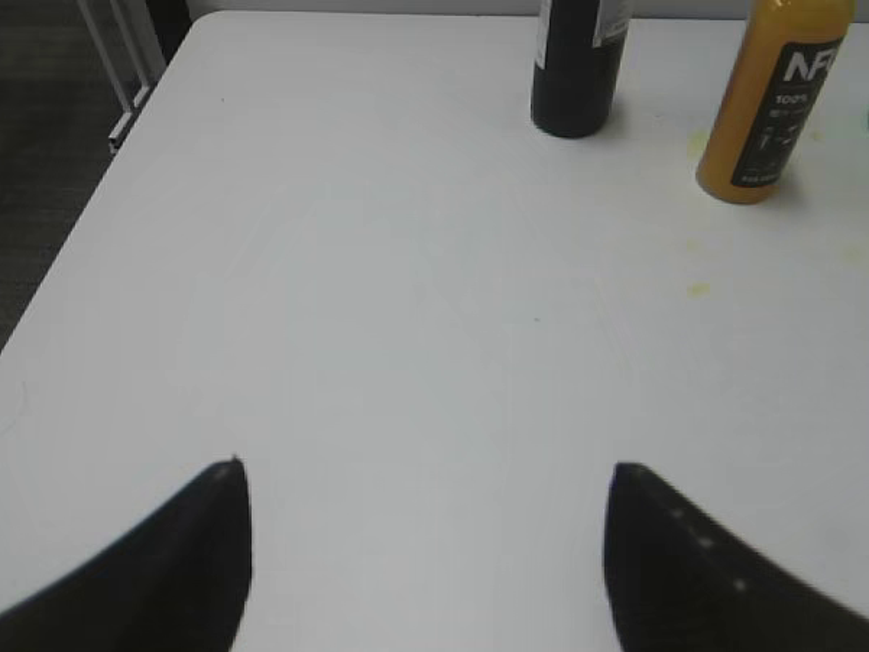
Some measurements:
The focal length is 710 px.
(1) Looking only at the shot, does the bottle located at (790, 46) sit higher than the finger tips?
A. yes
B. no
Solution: A. yes
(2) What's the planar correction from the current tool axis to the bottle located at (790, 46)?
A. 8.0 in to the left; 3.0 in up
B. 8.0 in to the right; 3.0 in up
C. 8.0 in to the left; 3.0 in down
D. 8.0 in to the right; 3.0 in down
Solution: B. 8.0 in to the right; 3.0 in up
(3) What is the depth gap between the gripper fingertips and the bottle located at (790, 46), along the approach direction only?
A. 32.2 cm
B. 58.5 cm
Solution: A. 32.2 cm
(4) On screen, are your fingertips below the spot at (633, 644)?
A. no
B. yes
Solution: A. no
